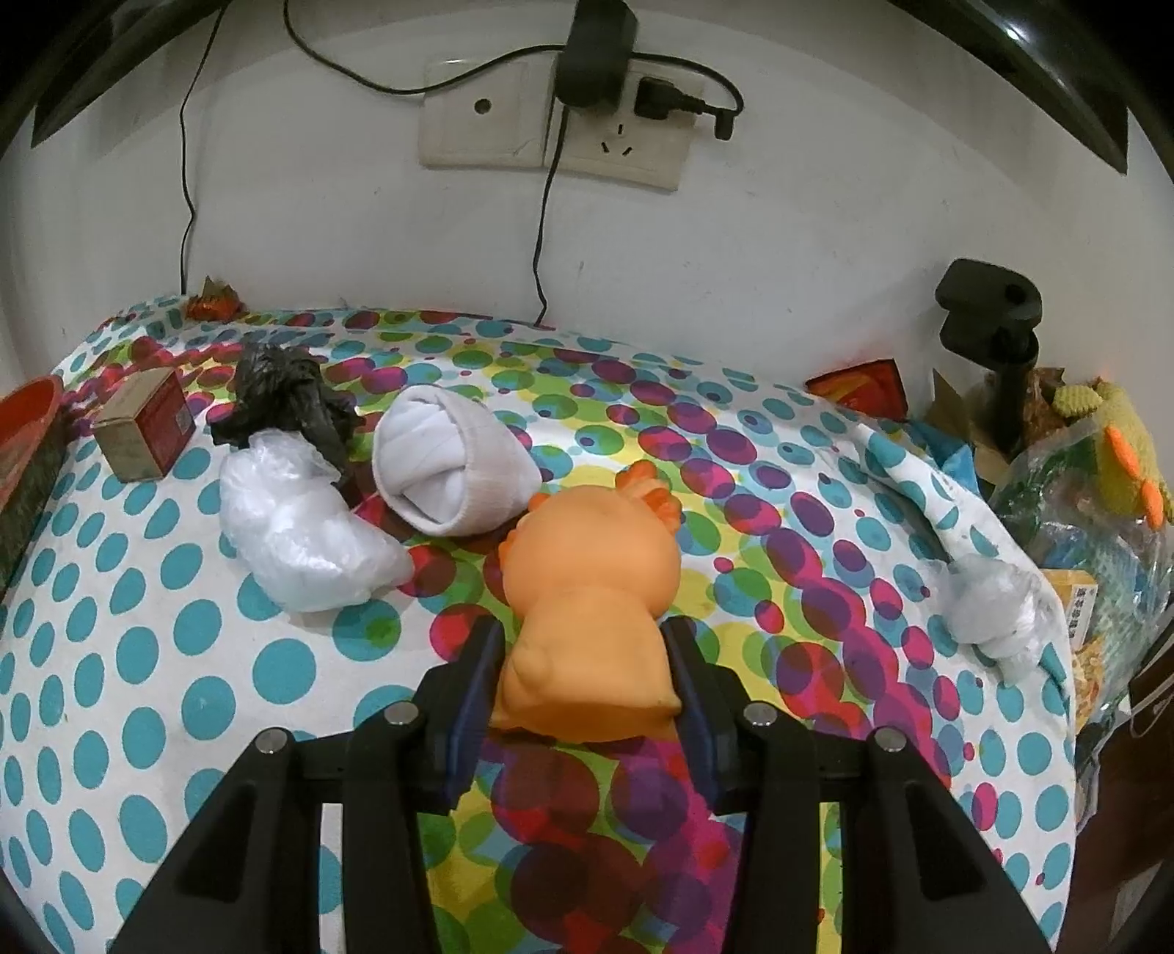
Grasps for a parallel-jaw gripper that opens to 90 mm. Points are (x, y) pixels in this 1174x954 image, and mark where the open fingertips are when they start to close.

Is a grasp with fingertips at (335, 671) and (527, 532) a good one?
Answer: No

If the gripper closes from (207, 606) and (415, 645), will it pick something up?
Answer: No

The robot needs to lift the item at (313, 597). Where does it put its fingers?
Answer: [[235, 608], [371, 492]]

